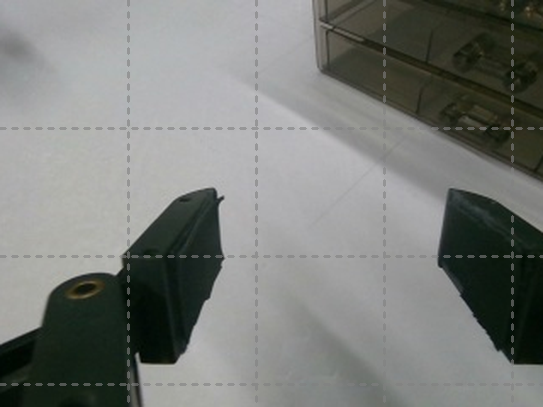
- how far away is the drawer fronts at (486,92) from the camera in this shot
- about 17.0 cm
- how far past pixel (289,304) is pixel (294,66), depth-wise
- about 10.7 cm
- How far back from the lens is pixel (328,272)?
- about 16.9 cm
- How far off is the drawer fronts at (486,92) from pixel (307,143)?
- about 9.8 cm
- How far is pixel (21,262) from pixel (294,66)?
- about 20.9 cm
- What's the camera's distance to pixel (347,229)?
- about 18.1 cm
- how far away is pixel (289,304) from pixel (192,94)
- about 17.4 cm
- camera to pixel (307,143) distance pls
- about 22.1 cm
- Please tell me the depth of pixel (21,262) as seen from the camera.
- about 20.2 cm
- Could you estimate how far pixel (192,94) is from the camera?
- about 26.9 cm
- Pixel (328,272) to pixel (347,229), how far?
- about 2.5 cm
